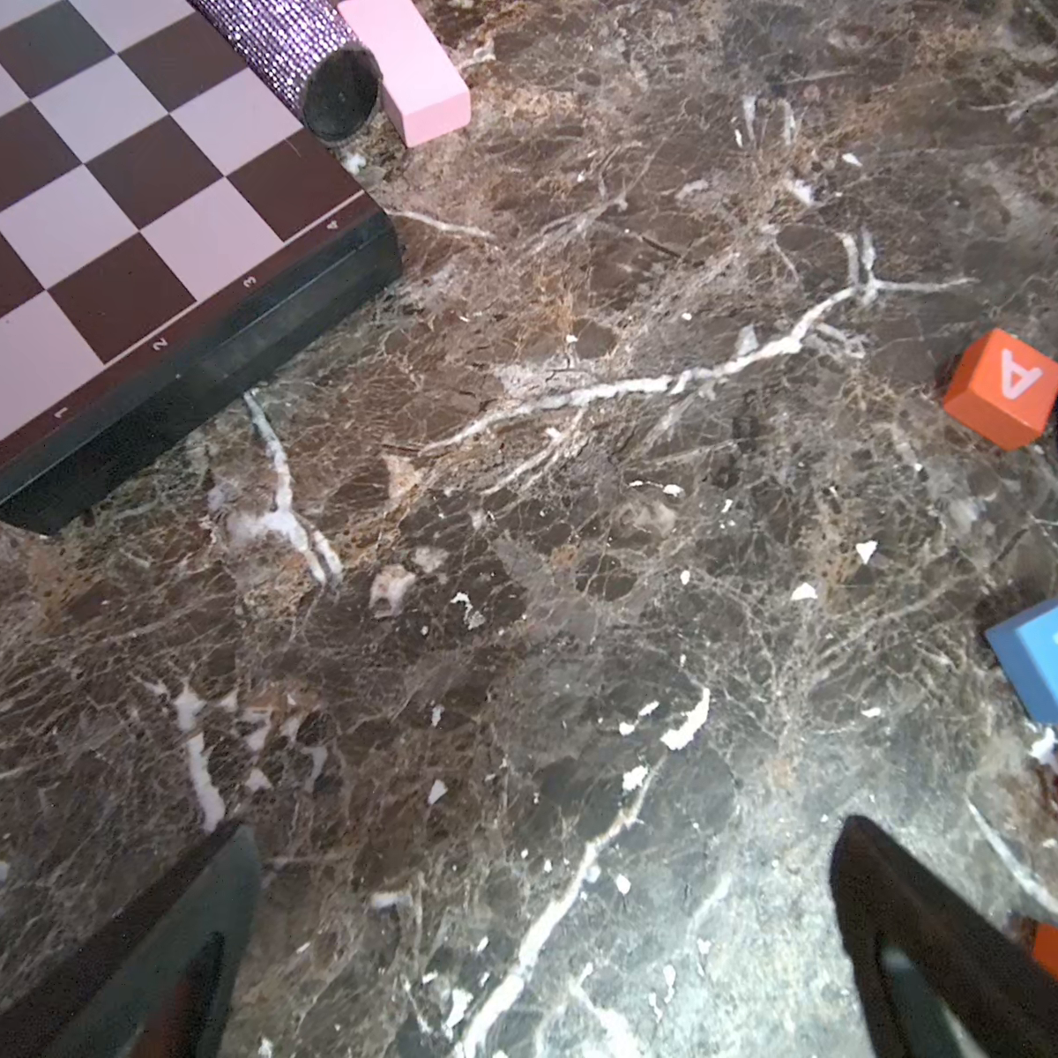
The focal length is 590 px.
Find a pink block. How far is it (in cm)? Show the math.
Position in the image: (424, 90)
Endpoints: (382, 73), (441, 45)
Size in pixels = √((441 - 382)² + (73 - 45)²) = 65 px
Physical size ≈ 2.7 cm
Depth = focal length · physical size / size in pixels = 590 · 2.7 / 65 = 24.5 cm
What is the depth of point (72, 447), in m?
0.168
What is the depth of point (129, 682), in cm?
17.7
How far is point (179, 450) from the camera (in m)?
0.198
